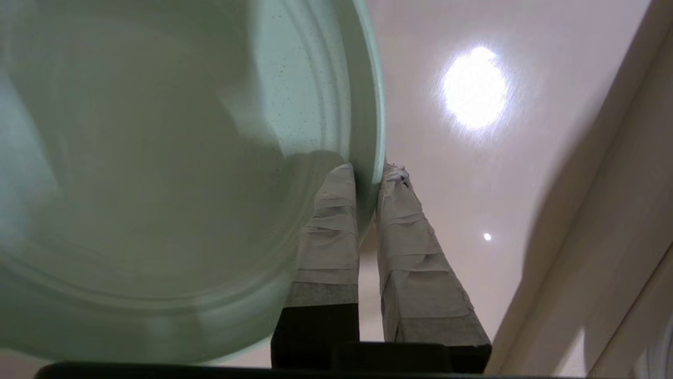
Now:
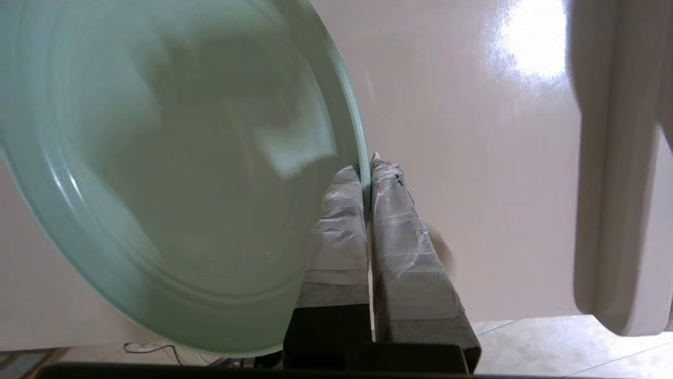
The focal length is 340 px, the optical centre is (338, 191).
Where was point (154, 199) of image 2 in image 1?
[14, 242]
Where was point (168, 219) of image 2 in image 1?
[29, 269]
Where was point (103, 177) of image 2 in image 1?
out of view
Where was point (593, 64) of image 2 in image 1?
[550, 261]
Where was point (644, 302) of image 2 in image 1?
out of view
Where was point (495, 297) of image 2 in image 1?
out of view
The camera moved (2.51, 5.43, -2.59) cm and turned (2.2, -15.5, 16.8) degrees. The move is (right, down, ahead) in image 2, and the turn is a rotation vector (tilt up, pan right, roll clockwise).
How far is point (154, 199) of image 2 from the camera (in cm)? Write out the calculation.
Same point in image 1: (14, 242)
Lens distortion: small
With the camera's turn undone = (14, 242) rotated by (-2.2, 15.5, -16.8) degrees = (177, 310)
Disparity in y = 310 - 199 = 111 px
Pixels from centre = 310 - 191 = 119 px
Depth = (focal length × move down - pixels from centre × move ahead) / disparity = (340 × 5.43 - 119 × (-2.59)) / 111 = (1846.2 - (-308.21)) / 111 = 2154.41 / 111 = 19.4 cm
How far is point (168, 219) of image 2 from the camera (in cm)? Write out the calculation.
Same point in image 1: (29, 269)
Lens distortion: small
With the camera's turn undone = (29, 269) rotated by (-2.2, 15.5, -16.8) degrees = (193, 330)
Disparity in y = 330 - 219 = 111 px
Pixels from centre = 330 - 191 = 139 px
Depth = (focal length × move down - pixels from centre × move ahead) / disparity = (340 × 5.43 - 139 × (-2.59)) / 111 = (1846.2 - (-360.01)) / 111 = 2206.21 / 111 = 19.9 cm
